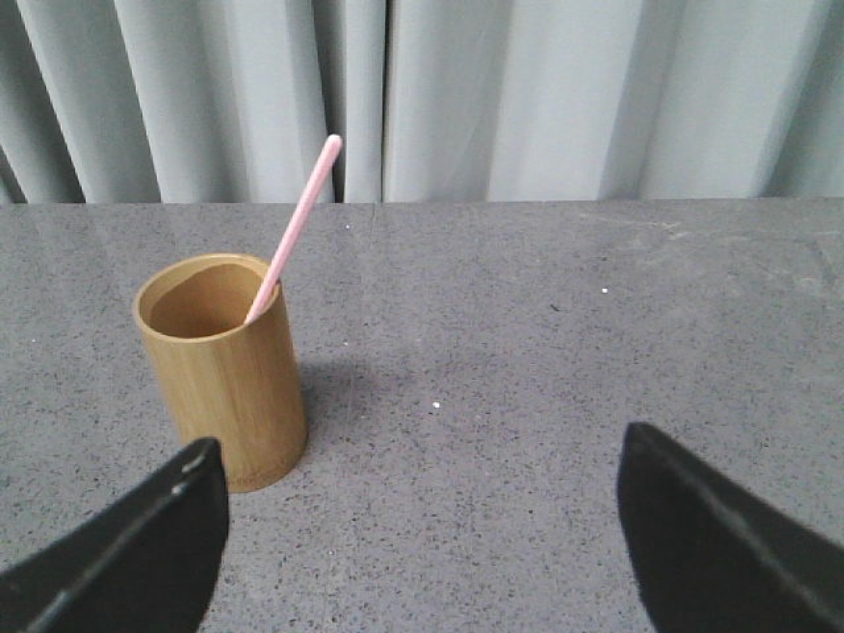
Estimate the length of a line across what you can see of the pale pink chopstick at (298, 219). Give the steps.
Real span ≈ 10.8 cm
Endpoints: (251, 321), (337, 135)
Span in the image = √((337 − 251)² + (321 − 135)²) = 205 px
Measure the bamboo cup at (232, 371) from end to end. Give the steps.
Real span ≈ 14.8 cm
Endpoints: (191, 259), (273, 482)
Span in the image = √((273 − 191)² + (482 − 259)²) = 238 px
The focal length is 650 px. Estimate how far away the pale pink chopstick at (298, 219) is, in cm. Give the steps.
Depth = focal length × real span ÷ span in the image = 650 × 10.8 ÷ 205 = 34.2 cm
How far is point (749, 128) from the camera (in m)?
0.676
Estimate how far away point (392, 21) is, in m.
0.608
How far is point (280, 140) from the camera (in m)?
0.676
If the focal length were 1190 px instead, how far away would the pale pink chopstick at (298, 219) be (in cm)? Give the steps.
Depth = focal length × real span ÷ span in the image = 1190 × 10.8 ÷ 205 = 62.7 cm
